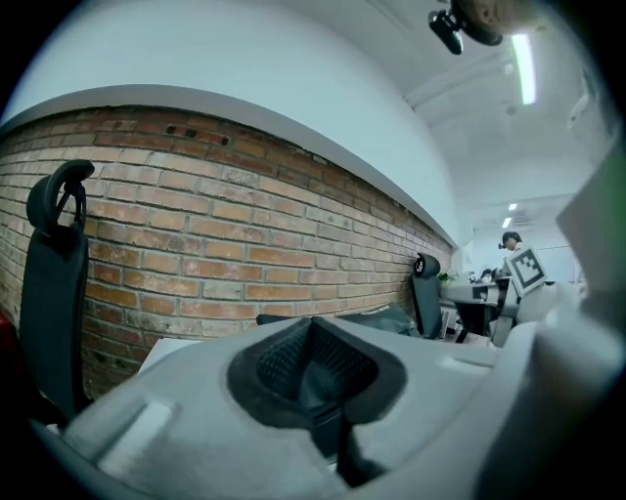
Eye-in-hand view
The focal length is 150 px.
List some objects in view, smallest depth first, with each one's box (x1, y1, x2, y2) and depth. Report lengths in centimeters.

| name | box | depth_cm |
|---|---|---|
| black bag | [256, 303, 420, 337] | 24.9 |
| black office chair | [410, 253, 442, 340] | 85.8 |
| green plant | [438, 271, 459, 284] | 113.2 |

